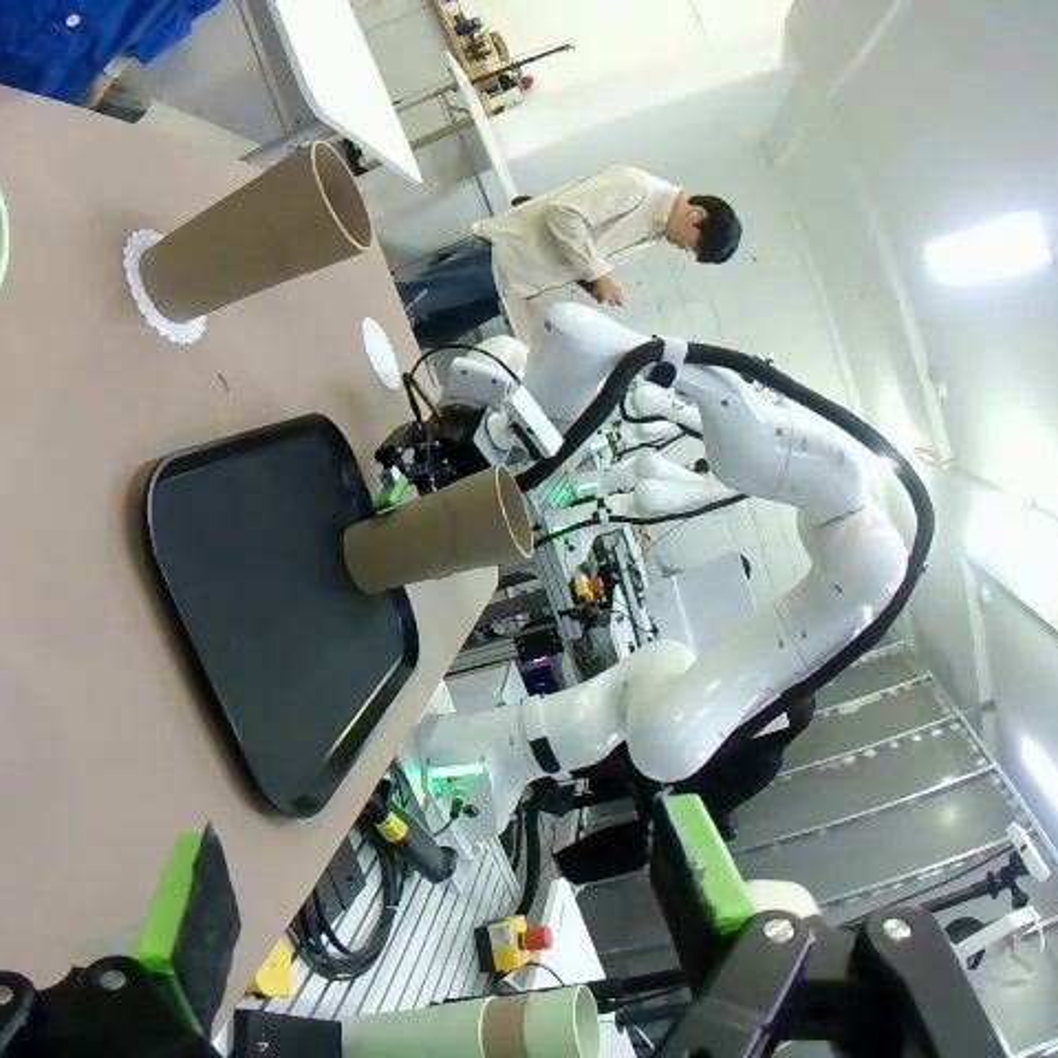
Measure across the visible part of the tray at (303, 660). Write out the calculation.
Physical size: about 26.3 cm
Edge pixels: (226, 439), (348, 768)
Apparent size = sqrt((348 - 226)^2 + (768 - 439)^2) = 351 px
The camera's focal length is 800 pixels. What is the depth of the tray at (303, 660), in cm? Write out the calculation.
Depth = focal length * physical size / apparent size = 800 * 26.3 / 351 = 59.9 cm
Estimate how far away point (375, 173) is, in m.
3.93
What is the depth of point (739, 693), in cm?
89.9
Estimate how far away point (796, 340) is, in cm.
479.8
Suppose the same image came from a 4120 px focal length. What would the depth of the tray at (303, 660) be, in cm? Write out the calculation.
Depth = focal length * physical size / apparent size = 4120 * 26.3 / 351 = 308.7 cm
